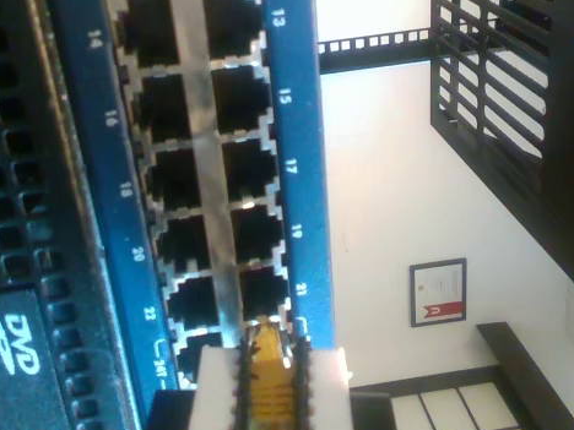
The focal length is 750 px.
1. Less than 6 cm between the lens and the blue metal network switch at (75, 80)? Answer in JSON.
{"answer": false}
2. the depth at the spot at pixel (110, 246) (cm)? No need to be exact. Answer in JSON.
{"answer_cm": 14}
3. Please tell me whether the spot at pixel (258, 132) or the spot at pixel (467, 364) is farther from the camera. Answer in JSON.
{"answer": "spot at pixel (467, 364)"}
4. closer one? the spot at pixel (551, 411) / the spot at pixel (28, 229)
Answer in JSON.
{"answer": "spot at pixel (28, 229)"}
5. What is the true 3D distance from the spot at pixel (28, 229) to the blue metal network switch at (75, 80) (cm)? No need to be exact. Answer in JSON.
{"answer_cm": 3}
